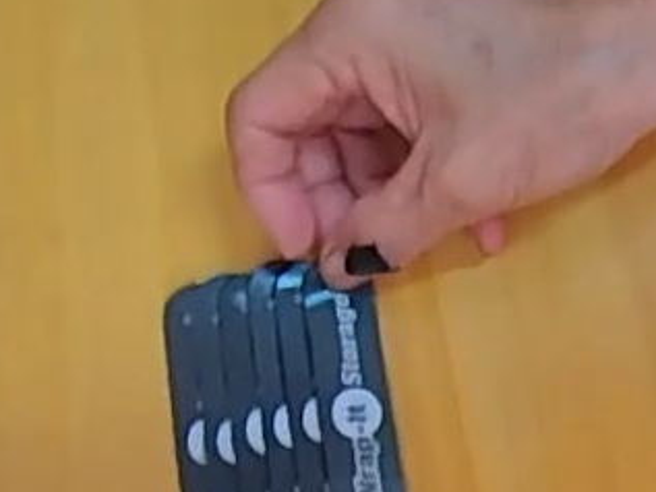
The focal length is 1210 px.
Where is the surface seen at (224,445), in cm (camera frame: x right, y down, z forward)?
(-2.6, 5.2, 32.3)

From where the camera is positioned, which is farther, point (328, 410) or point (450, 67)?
point (328, 410)

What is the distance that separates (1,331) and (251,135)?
9.2 cm

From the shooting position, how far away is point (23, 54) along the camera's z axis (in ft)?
1.203

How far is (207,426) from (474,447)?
0.070 m

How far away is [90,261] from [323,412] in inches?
3.09

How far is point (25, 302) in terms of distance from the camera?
1.114 ft

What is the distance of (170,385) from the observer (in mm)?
330

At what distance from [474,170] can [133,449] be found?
11.8 cm

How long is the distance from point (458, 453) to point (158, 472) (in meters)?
0.078

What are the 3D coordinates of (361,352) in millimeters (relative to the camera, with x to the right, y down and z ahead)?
(9, 28, 324)

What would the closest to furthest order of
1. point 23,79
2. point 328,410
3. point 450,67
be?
point 450,67
point 328,410
point 23,79

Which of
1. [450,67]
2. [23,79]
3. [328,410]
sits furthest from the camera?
[23,79]

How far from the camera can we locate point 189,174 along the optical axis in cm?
34.7

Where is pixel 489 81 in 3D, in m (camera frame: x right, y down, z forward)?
(0.038, -0.038, 0.278)

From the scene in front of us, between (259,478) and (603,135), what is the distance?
0.124 meters

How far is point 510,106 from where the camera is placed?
279mm

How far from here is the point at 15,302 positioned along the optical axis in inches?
13.40

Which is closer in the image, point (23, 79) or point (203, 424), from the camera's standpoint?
point (203, 424)

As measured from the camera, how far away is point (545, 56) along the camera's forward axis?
0.277 m

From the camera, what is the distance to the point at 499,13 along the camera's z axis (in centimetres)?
28.2

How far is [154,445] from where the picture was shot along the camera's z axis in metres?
0.326
